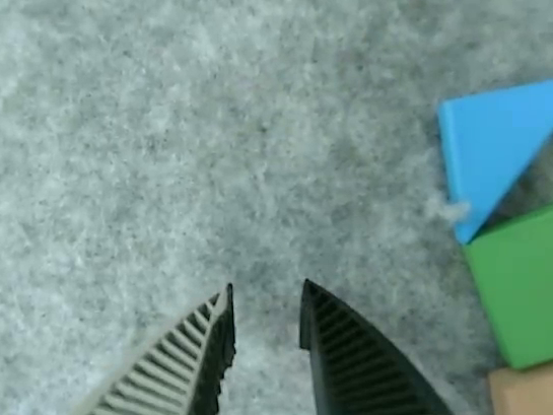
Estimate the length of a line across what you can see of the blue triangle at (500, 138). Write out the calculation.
Physical size ~ 2.3 cm
Edge pixels: (451, 100), (530, 161)
Size in the image = sqrt((530 - 451)**2 + (161 - 100)**2) = 100 px
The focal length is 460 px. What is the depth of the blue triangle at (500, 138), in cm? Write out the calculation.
Depth = focal length * physical size / size in the image = 460 * 2.3 / 100 = 10.6 cm
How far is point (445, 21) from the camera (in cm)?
11.2
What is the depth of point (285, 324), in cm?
12.9
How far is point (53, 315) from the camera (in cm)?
13.4
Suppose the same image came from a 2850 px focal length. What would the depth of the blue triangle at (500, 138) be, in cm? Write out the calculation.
Depth = focal length * physical size / size in the image = 2850 * 2.3 / 100 = 65.5 cm
